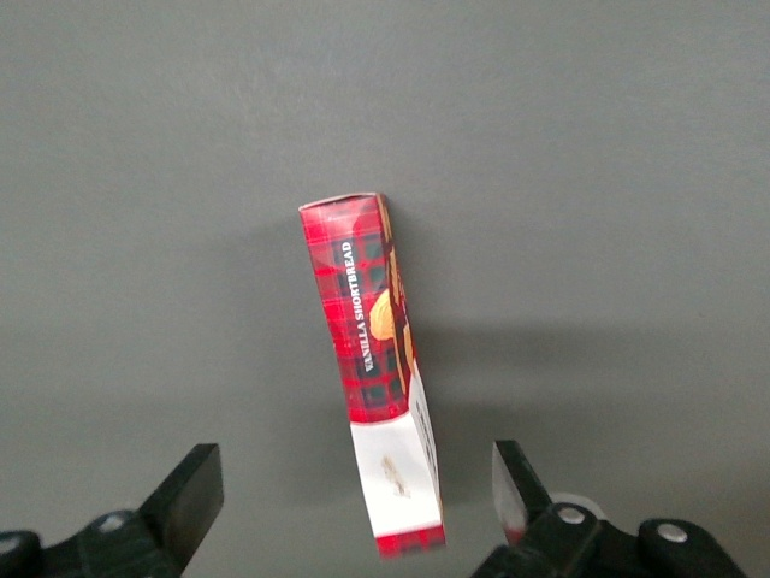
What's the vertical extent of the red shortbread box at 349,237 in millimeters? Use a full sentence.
The red shortbread box at 349,237 rises 104 millimetres from the table.
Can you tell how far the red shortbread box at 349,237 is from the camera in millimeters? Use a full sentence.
By my estimate, the red shortbread box at 349,237 is 239 millimetres from the camera.
